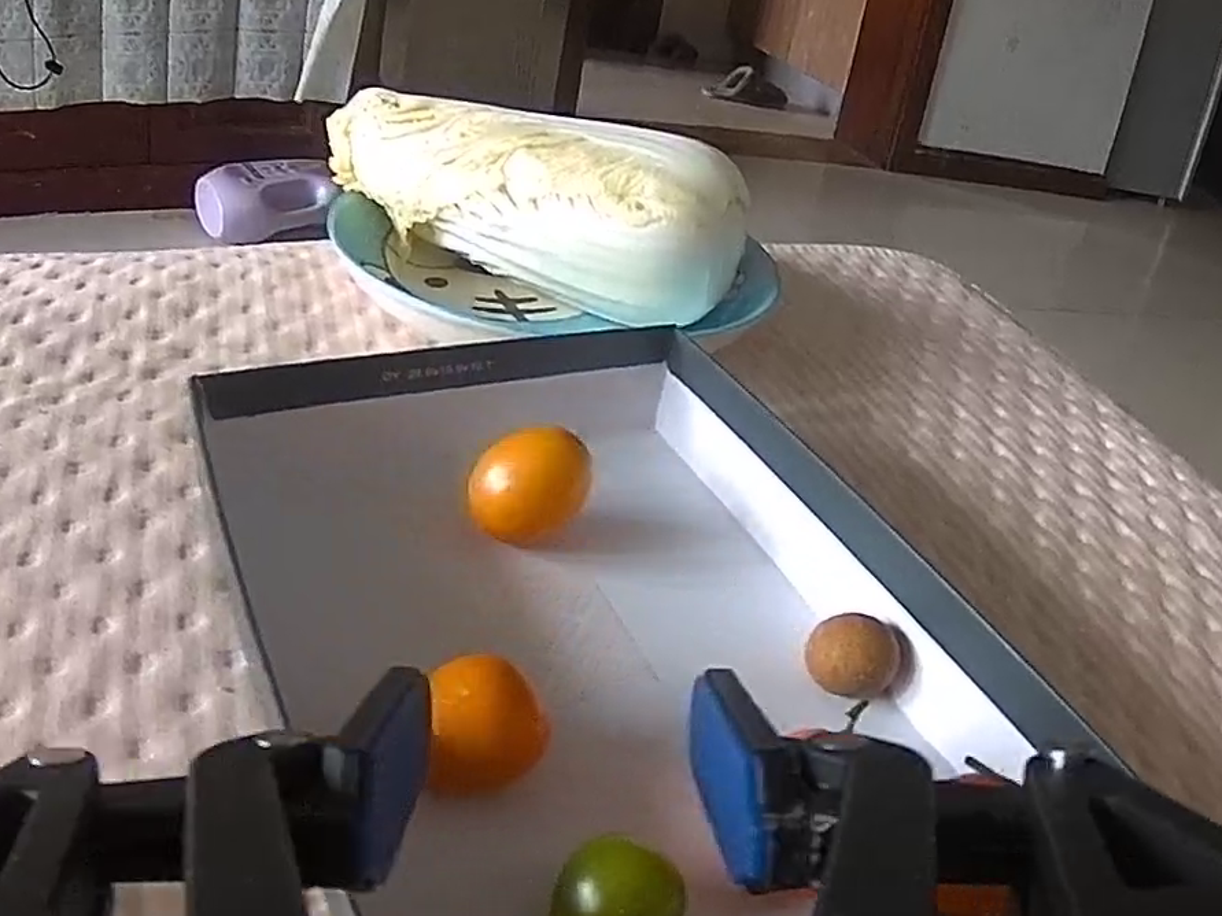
Q: Between the brown round fruit at pixel x=851, y=656 and the cabbage, which would min() with key set to pixel x return, the brown round fruit at pixel x=851, y=656 or the cabbage?
(1) the cabbage
(2) the brown round fruit
A: (1)
Q: If this image were rotated a full 360 degrees, on which side of the brown round fruit at pixel x=851, y=656 would the cabbage be, right or left?
(1) left
(2) right
A: (1)
Q: If someone subtracted the length of the cabbage from the length of the brown round fruit at pixel x=851, y=656 and got a positive number, did they make an error?
(1) no
(2) yes
A: (2)
Q: If you need the shorter item, which of the brown round fruit at pixel x=851, y=656 or the cabbage should you not choose?
(1) the brown round fruit
(2) the cabbage
A: (2)
Q: Someone says the brown round fruit at pixel x=851, y=656 is farther from the camera than the cabbage. Are they right?
(1) no
(2) yes
A: (1)
